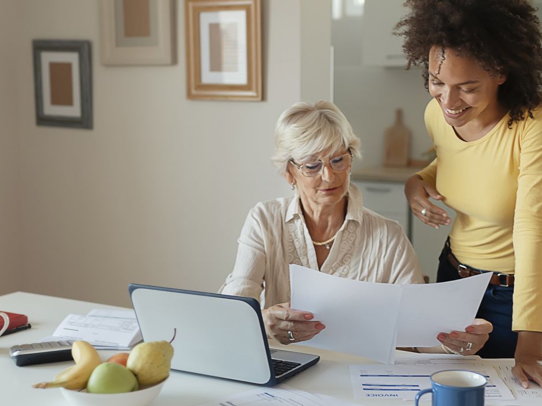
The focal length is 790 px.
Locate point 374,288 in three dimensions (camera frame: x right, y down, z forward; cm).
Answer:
(20, 17, 154)

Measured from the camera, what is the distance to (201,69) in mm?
3022

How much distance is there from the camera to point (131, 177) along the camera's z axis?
3307 millimetres

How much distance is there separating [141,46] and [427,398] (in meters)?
2.09

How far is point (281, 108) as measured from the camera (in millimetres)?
2895

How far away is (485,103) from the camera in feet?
5.78

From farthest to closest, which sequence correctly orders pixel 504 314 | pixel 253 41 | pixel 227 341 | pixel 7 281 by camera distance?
pixel 7 281
pixel 253 41
pixel 504 314
pixel 227 341

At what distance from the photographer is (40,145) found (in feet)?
11.5

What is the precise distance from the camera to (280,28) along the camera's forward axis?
2836 mm

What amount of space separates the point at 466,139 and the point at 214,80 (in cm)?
133

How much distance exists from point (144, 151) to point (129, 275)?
543mm

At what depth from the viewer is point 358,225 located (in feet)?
6.84

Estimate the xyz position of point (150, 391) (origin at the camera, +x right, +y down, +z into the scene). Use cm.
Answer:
(-21, 32, 137)

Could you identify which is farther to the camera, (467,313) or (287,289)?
(287,289)

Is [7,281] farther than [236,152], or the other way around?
[7,281]

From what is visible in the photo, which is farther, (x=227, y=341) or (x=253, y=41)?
(x=253, y=41)

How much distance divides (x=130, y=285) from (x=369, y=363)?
535 millimetres

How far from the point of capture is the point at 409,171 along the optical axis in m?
4.32

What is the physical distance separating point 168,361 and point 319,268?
775 millimetres

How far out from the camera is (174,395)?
1.51 m

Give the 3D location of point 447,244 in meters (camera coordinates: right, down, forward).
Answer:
(0.48, 0.11, 2.14)

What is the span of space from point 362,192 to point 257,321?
2.83 m

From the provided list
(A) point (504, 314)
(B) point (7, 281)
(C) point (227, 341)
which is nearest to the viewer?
(C) point (227, 341)
